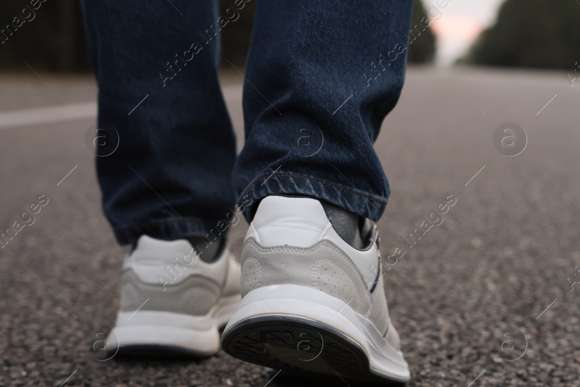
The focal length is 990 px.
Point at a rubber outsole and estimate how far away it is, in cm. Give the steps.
Position in the image: (300, 348)
Edge pixels: (226, 332), (399, 381)
Span in pixels = √((399 − 226)² + (381 − 332)²) = 180 px
Actual span ≈ 11.1 cm
Depth = focal length × actual span / span in pixels = 990 × 11.1 / 180 = 61.0 cm
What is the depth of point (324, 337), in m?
0.598
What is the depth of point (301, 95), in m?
0.620
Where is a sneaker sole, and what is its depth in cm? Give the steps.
Position in the image: (311, 337)
Edge pixels: (232, 317), (406, 363)
Span in pixels = √((406 − 232)² + (363 − 317)²) = 180 px
Actual span ≈ 11.0 cm
Depth = focal length × actual span / span in pixels = 990 × 11.0 / 180 = 60.5 cm
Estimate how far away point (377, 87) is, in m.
0.642
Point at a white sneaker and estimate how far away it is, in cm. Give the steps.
Position in the image: (312, 299)
Edge pixels: (255, 213), (370, 381)
Span in pixels = √((370 − 255)² + (381 − 213)²) = 204 px
Actual span ≈ 12.7 cm
Depth = focal length × actual span / span in pixels = 990 × 12.7 / 204 = 61.6 cm
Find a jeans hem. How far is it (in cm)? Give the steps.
Position in the image: (313, 191)
Edge pixels: (247, 187), (385, 203)
Span in pixels = √((385 − 247)² + (203 − 187)²) = 139 px
Actual span ≈ 8.9 cm
Depth = focal length × actual span / span in pixels = 990 × 8.9 / 139 = 63.4 cm
